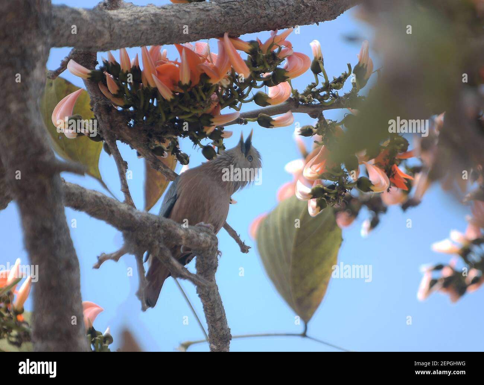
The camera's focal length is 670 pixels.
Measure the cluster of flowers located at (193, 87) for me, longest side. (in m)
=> 0.196 meters, roughly.
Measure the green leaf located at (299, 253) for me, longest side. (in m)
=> 0.109 meters, roughly.
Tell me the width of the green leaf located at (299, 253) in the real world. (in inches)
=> Around 2.7 inches, I'd say.
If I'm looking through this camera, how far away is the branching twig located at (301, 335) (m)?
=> Roughly 0.558 meters.
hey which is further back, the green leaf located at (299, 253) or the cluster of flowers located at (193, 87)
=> That's the green leaf.
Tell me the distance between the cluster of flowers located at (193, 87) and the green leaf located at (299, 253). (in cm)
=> Straight line: 17.7 centimeters.
